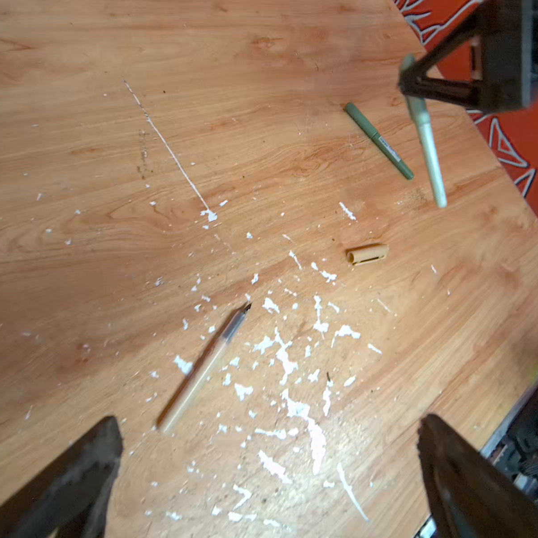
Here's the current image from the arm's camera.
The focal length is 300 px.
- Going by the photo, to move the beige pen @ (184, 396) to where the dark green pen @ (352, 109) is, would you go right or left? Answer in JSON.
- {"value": "right"}
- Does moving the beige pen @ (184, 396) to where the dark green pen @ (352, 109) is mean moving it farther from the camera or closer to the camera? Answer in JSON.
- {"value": "farther"}
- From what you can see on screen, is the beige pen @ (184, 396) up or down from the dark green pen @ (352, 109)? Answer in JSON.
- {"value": "down"}
